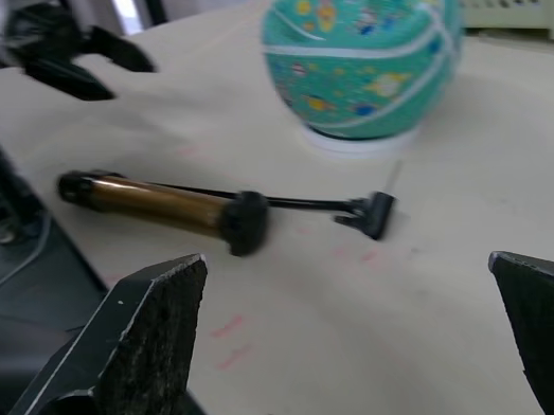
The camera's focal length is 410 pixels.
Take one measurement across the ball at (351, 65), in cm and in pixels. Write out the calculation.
True span ≈ 15.0 cm
Edge pixels: (266, 65), (456, 65)
Span in the image = 456 - 266 = 190 px
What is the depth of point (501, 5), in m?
0.52
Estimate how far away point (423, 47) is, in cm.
28.7
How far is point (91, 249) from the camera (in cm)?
31.0
